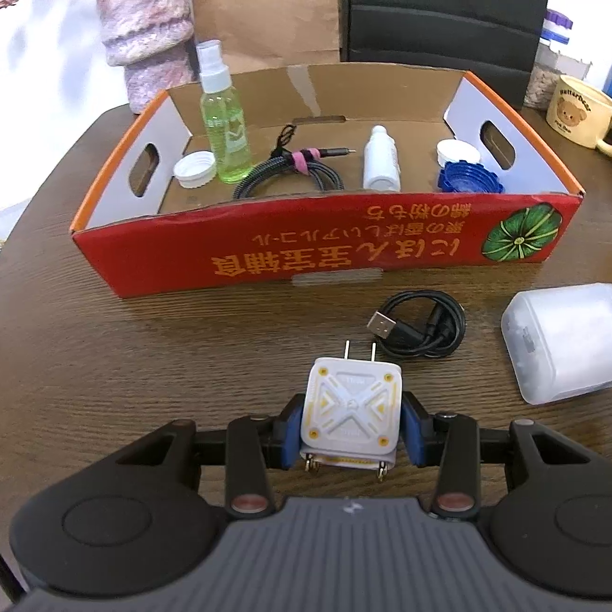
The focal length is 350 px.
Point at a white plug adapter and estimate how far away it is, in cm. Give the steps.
Position in the image: (350, 412)
Endpoints: (345, 467), (359, 359)
Size in the image = √((359 - 345)² + (467 - 359)²) = 109 px
Physical size ≈ 4.4 cm
Distance from the camera = focal length · physical size / size in the image = 350 · 4.4 / 109 = 14.1 cm
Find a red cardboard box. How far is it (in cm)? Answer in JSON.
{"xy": [309, 254], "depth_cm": 20.6}
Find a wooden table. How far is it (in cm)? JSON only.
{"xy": [121, 358], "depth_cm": 19.4}
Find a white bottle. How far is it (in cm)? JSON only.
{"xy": [381, 160], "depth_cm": 26.0}
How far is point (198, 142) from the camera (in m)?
0.325
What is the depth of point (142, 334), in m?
0.203
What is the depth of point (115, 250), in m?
0.172
